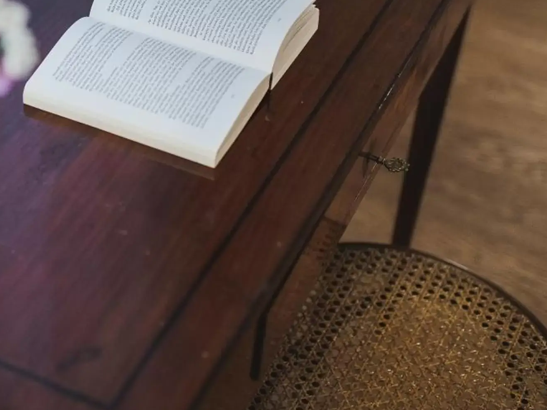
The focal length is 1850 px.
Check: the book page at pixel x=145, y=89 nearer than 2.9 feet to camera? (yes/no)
no
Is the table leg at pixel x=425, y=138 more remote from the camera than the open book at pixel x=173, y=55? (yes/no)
yes
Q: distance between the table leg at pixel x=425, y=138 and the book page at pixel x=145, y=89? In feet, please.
2.3
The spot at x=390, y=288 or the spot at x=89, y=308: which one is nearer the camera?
spot at x=89, y=308
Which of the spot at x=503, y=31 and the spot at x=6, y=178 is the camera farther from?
spot at x=503, y=31
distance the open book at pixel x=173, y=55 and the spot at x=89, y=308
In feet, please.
0.9
